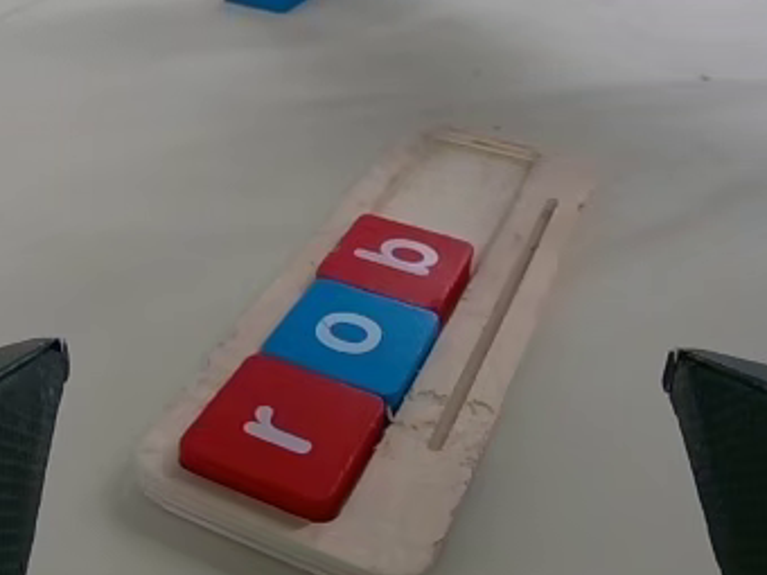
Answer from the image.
The width across the blue block seen at (x=364, y=339) works out to 3.4 cm.
By my estimate, the blue block seen at (x=364, y=339) is 20.5 cm from the camera.
